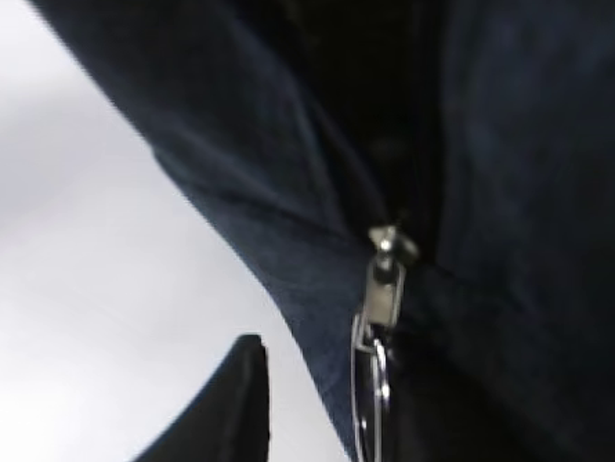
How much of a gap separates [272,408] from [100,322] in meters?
0.060

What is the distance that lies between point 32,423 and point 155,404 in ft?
0.112

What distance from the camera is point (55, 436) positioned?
0.595 feet

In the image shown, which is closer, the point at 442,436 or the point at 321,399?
the point at 442,436

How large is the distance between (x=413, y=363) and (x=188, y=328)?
104 mm

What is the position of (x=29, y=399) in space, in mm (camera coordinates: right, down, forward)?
(-76, 46, 189)

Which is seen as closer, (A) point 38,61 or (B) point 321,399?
(B) point 321,399

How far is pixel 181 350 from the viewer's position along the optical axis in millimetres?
189

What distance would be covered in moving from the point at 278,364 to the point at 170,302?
4.0 cm

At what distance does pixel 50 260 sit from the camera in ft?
0.709

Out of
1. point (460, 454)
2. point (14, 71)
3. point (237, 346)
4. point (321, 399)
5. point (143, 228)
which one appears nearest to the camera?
point (460, 454)

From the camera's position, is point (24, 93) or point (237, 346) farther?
point (24, 93)

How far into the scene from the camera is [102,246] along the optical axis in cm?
21.6

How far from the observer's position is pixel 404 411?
0.091 metres

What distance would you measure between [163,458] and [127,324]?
0.406 ft

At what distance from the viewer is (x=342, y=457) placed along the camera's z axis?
0.164m

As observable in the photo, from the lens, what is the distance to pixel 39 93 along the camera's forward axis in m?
0.266

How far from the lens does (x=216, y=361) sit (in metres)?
0.185

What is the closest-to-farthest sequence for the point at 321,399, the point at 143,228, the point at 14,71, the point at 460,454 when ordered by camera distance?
1. the point at 460,454
2. the point at 321,399
3. the point at 143,228
4. the point at 14,71

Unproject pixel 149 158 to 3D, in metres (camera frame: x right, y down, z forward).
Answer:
(-0.054, -0.025, 0.235)

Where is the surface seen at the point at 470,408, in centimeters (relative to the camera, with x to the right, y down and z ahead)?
(2.2, 2.4, 9.1)

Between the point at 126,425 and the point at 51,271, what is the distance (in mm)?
60

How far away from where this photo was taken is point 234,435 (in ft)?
0.276
